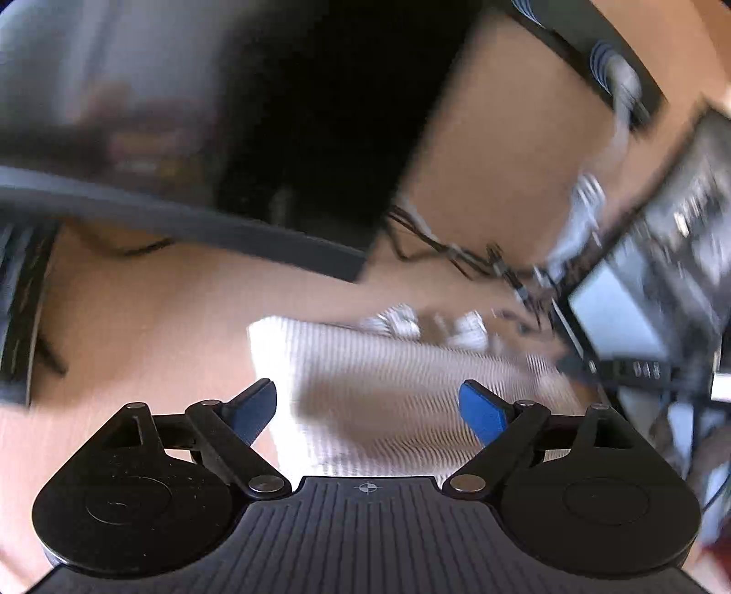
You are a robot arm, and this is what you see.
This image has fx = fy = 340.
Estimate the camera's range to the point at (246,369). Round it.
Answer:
about 0.20 m
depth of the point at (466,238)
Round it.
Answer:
about 0.40 m
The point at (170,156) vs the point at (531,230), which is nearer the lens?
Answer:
the point at (170,156)
